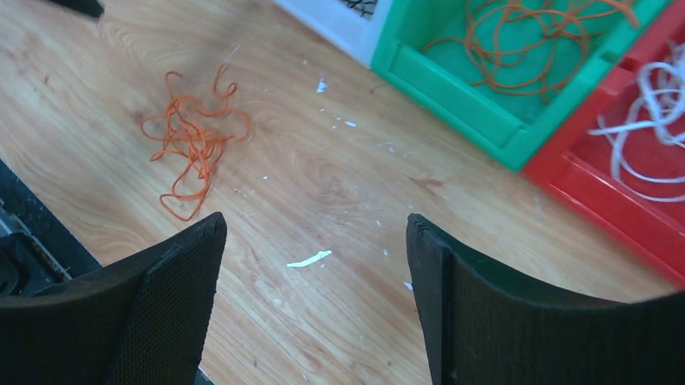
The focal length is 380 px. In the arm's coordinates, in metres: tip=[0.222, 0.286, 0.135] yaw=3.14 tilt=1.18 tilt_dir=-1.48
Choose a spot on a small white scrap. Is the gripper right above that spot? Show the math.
Small white scrap: at (325, 253)
Spot straight below the gripper: (362, 252)
Gap right in the image ≈ -0.027 m
Gap up in the image ≈ 0.000 m
Image right, in the arm's axes = (cos(yaw), sin(yaw)) = (cos(3.14), sin(3.14)) = (-1.000, 0.002)
Image up, in the arm's axes = (-sin(yaw), cos(yaw)) = (-0.002, -1.000)
Move = gap right * image right + gap up * image up = -0.027 * (-1.000, 0.002) + 0.000 * (-0.002, -1.000) = (0.027, 0.000) m
Goal = tip + move = (0.222, 0.286) + (0.027, 0.000) = (0.249, 0.286) m
Distance to move = sqrt(0.027^2 + 0.000^2) = 0.027 m
Lined up (within 0.02 m)? 0.027 >= 0.02, so no
